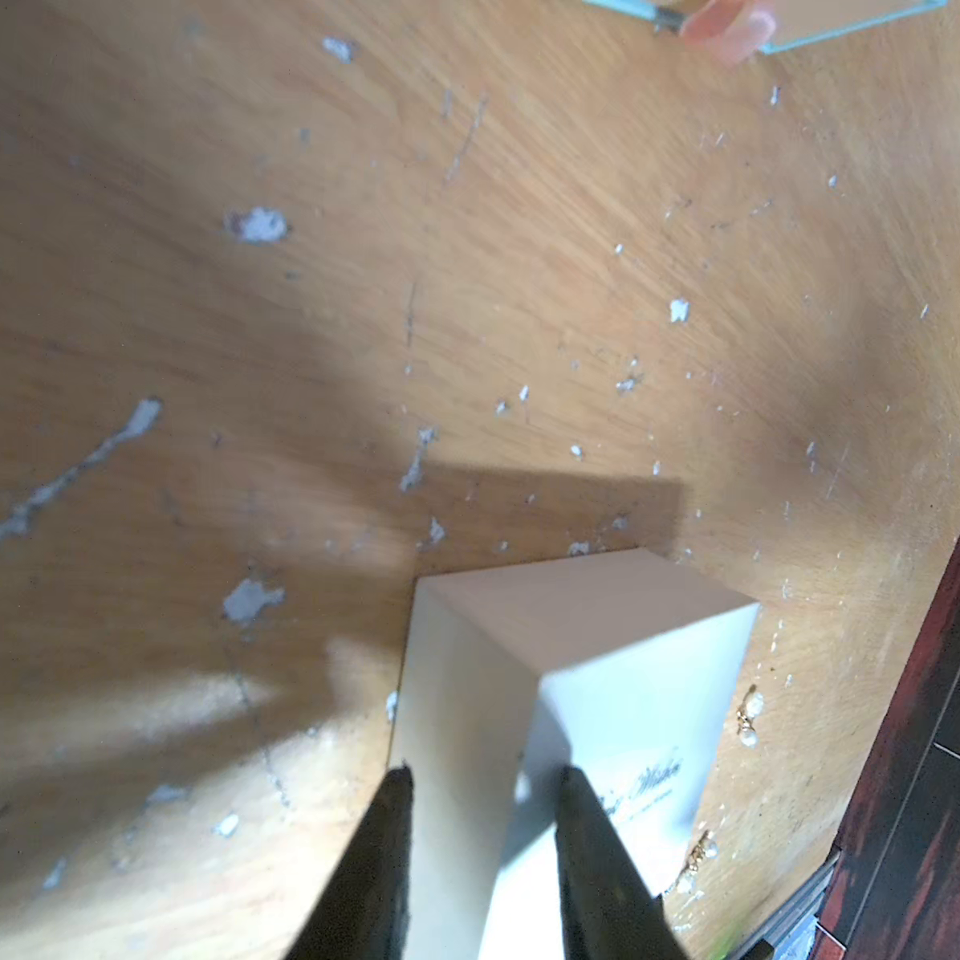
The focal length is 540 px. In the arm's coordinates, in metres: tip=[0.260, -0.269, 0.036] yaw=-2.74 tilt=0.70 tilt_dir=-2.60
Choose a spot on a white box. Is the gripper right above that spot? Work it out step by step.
White box: at (559, 650)
Spot straight below the gripper: (465, 788)
Error right in the image ≈ 0.014 m
Error up in the image ≈ 0.025 m
Image right, in the arm's axes = (cos(yaw), sin(yaw)) = (cos(-2.74), sin(-2.74)) = (-0.920, -0.391)
Image up, in the arm's axes = (-sin(yaw), cos(yaw)) = (0.391, -0.920)
Move = error right × image right + error up × image up = 0.014 × (-0.920, -0.391) + 0.025 × (0.391, -0.920) = (-0.003, -0.028) m
Target = tip + move = (0.260, -0.269) + (-0.003, -0.028) = (0.257, -0.297) m
Distance to move = √((-0.003)² + (-0.028)²) = 0.028 m
Lined up (within 0.02 m)? 0.028 ≥ 0.02, so no
